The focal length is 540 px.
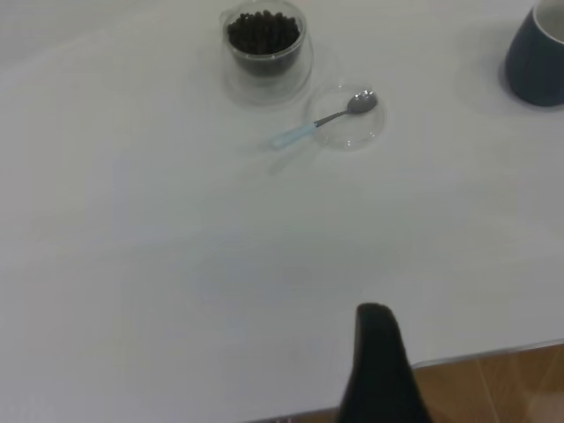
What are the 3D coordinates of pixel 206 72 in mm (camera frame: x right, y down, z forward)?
(-93, -167, 622)

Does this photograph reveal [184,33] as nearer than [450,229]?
No

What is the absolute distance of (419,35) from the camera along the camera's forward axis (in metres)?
0.63

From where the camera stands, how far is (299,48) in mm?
552

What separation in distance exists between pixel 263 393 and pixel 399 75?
1.221ft

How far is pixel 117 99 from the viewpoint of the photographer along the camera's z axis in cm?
60.9

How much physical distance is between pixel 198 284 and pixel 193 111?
20.3 centimetres

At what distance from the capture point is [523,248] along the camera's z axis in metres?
0.51

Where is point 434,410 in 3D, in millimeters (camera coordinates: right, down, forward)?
(353, 464, 1309)

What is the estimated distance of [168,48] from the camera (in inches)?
25.19

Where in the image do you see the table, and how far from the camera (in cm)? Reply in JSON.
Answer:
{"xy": [177, 265], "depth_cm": 51.4}

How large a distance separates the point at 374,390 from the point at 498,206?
0.48m

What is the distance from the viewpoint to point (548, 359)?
1352 millimetres

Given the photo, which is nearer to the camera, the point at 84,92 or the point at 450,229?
the point at 450,229

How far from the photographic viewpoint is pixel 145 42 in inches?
25.42

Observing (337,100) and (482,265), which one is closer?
(482,265)

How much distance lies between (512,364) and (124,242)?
1143mm

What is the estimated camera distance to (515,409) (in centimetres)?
130.3
